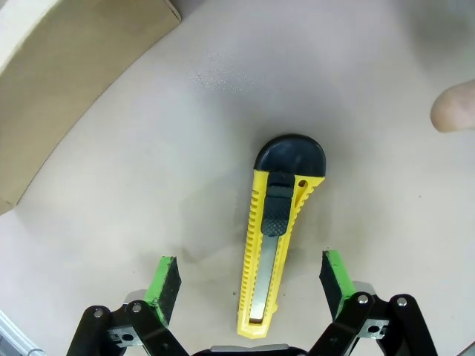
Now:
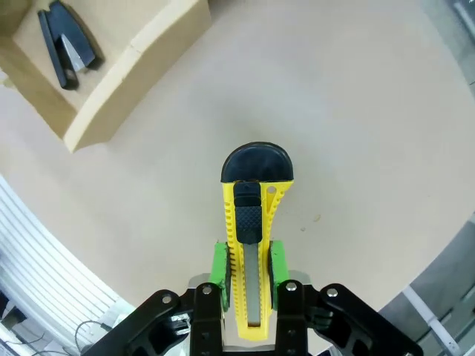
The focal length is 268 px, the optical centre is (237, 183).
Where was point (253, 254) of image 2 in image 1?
moved
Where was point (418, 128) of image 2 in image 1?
out of view
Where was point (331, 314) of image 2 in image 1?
on the gripper
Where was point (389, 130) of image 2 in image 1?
[449, 250]
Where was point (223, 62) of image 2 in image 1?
[193, 104]
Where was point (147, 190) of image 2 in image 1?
[69, 284]
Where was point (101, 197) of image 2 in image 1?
[19, 272]
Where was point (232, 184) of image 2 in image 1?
moved
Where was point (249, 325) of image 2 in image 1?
moved
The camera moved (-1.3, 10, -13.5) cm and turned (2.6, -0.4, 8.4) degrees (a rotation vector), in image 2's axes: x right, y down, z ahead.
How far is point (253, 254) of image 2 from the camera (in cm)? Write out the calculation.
Match in image 1: it moved, so can't triangulate
Estimated depth ≈ 13.3 cm
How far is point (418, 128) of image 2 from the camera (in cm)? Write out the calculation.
Match in image 1: out of view, so can't triangulate
Estimated depth ≈ 29.0 cm
